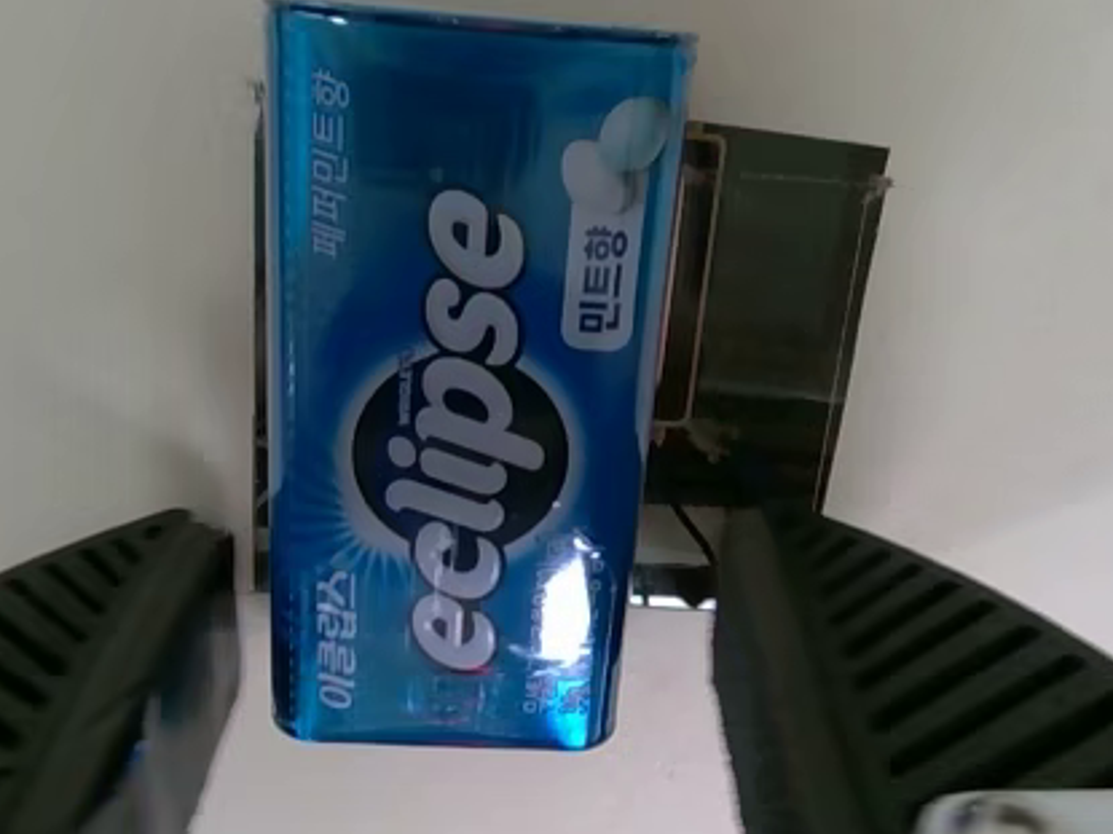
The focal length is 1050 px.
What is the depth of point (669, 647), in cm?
13.8
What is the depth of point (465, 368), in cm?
10.0
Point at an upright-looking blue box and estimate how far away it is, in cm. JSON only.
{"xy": [473, 172], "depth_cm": 9.4}
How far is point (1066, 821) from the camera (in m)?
0.067
